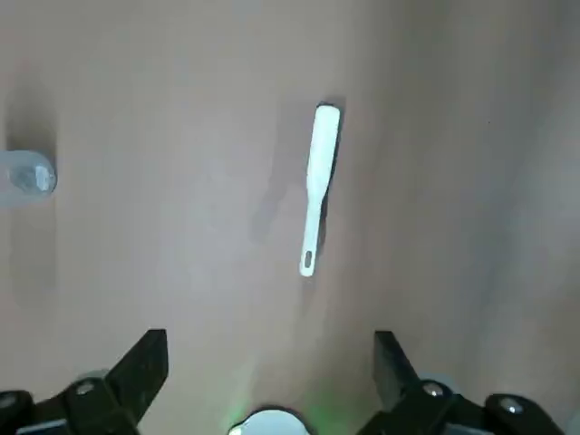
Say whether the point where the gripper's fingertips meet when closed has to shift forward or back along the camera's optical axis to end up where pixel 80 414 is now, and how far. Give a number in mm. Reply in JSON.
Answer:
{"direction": "back", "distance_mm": 70}

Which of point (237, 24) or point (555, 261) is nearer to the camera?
point (237, 24)

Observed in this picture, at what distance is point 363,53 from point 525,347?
642 mm

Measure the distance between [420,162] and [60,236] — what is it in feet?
2.216

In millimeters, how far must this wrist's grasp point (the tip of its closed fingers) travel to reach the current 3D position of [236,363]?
612

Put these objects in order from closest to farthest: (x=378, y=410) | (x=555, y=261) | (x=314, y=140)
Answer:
1. (x=314, y=140)
2. (x=555, y=261)
3. (x=378, y=410)

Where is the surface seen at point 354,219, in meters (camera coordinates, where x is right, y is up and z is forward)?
(0.115, 0.005, 0.641)

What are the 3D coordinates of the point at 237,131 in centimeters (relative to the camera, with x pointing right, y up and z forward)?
(-9.3, 15.7, 61.0)

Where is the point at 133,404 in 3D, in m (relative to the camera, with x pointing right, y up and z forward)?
(-0.054, -0.062, 0.119)

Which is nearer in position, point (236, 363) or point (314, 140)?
point (314, 140)

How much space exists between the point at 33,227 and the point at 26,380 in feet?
1.092

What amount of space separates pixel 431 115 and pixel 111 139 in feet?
1.830

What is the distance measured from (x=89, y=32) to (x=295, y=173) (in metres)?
0.415

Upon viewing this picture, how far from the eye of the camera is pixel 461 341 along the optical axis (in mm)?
692

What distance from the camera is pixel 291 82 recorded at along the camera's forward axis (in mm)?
591

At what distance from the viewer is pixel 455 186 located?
62.5 cm

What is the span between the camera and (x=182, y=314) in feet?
2.259

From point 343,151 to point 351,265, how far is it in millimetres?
211

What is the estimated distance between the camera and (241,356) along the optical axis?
70.7cm

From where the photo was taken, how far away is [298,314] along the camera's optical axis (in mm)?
685

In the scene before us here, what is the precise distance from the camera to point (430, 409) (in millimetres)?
88

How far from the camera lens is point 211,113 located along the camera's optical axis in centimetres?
60.4

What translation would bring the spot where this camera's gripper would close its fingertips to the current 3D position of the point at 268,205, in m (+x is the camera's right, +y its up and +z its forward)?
(-0.033, 0.082, 0.481)

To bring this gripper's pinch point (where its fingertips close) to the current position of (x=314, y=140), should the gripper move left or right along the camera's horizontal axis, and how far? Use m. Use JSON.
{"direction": "right", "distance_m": 0.045}

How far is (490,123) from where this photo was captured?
60.0 centimetres

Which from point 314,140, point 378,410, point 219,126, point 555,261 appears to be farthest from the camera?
point 378,410
